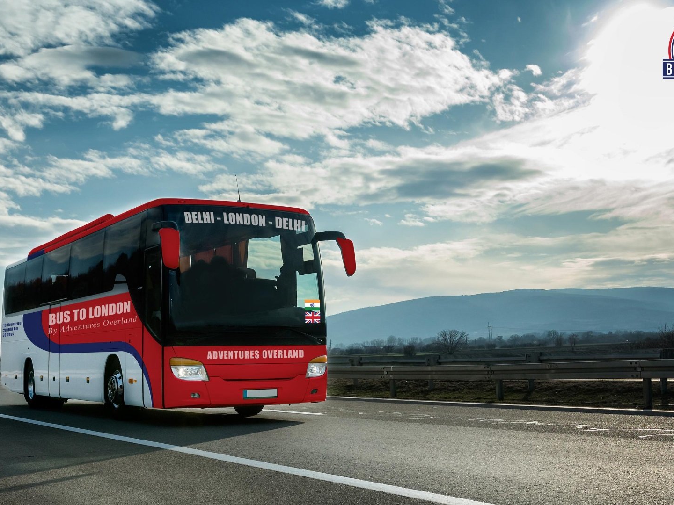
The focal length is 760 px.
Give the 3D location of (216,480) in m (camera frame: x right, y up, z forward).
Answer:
(-1.07, -2.03, 6.73)

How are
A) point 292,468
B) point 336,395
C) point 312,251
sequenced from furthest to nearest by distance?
point 336,395 > point 312,251 > point 292,468

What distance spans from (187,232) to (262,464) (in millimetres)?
5563

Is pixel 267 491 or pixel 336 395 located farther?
pixel 336 395

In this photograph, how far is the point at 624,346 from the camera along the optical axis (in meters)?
45.6

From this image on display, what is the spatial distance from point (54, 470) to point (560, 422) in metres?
7.02

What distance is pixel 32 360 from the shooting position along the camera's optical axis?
60.2ft

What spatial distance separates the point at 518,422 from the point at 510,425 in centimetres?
48

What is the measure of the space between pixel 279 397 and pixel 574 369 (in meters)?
6.64

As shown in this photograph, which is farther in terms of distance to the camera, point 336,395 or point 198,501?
point 336,395

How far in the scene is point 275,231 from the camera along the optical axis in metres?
13.0

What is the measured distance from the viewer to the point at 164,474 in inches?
282

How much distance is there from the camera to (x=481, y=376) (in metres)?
17.9

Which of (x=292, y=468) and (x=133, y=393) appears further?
(x=133, y=393)

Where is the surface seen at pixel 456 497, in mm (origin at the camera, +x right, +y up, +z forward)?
(881, -1808, 5641)

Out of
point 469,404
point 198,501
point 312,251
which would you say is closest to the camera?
point 198,501

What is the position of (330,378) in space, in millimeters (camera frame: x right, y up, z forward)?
(-205, -3976, 23959)

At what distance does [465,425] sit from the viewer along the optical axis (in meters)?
10.8

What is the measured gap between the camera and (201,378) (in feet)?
38.1

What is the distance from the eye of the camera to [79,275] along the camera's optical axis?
1542 centimetres

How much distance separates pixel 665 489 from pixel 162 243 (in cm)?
748

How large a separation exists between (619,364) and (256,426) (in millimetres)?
7189

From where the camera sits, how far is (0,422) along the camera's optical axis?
44.3ft
